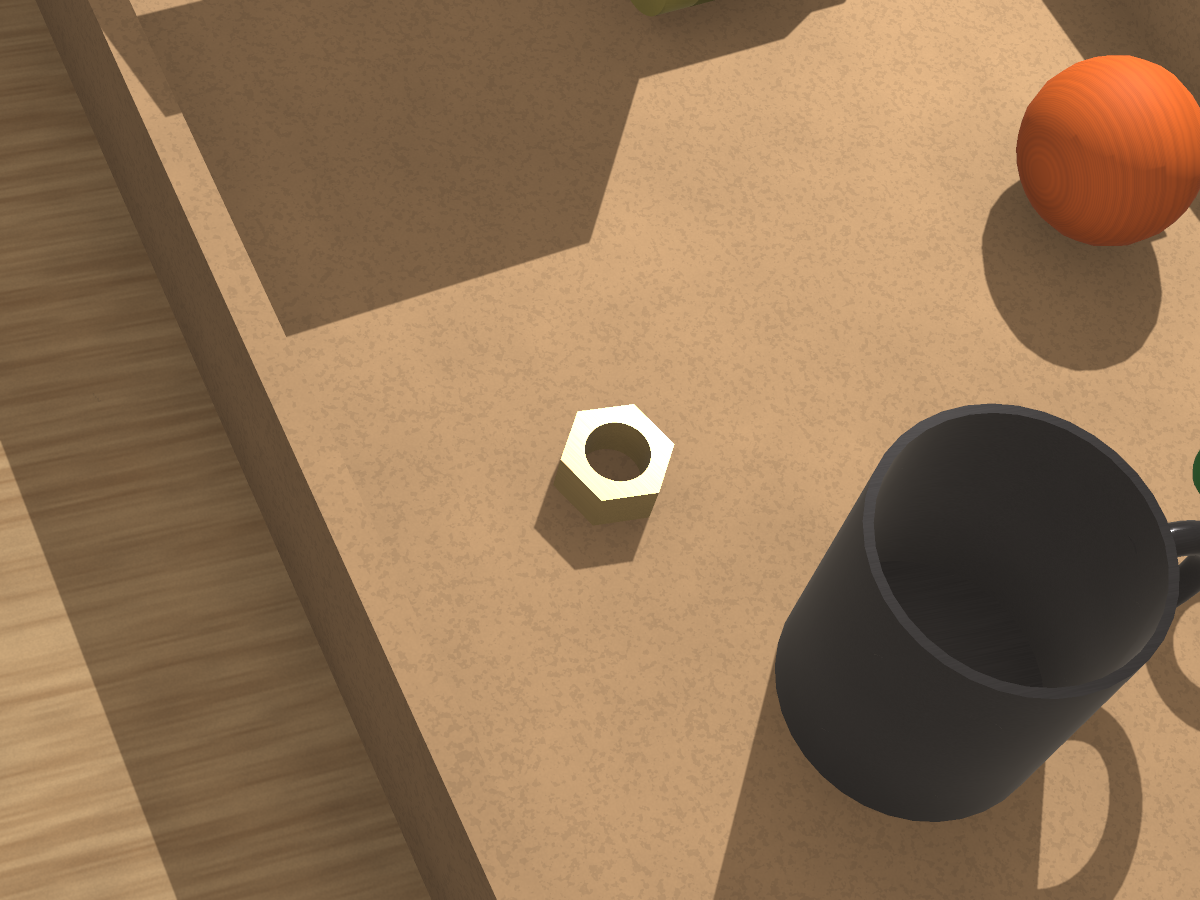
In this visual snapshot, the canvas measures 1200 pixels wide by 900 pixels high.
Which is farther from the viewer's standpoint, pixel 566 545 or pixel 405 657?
pixel 566 545

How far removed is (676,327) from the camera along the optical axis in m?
0.65

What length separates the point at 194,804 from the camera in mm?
547

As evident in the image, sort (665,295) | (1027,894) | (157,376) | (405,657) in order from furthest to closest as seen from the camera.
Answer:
(665,295) → (157,376) → (1027,894) → (405,657)

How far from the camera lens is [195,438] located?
1.982 feet

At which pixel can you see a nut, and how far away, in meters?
[625,439], 0.616 meters

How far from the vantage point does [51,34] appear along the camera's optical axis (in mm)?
670

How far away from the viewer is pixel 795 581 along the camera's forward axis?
0.61 metres

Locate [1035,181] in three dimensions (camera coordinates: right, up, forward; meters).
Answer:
(0.150, 0.093, 0.670)

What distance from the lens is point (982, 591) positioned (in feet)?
2.02

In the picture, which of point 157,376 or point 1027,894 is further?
point 157,376

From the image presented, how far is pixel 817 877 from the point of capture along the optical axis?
56.3 centimetres

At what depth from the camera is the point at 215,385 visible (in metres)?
0.60

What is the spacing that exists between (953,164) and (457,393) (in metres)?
0.21

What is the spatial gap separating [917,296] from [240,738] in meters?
0.28

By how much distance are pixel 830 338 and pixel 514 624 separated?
0.509 ft

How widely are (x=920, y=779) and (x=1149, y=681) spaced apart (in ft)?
0.35

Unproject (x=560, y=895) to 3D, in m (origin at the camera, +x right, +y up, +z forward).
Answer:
(-0.011, -0.126, 0.549)
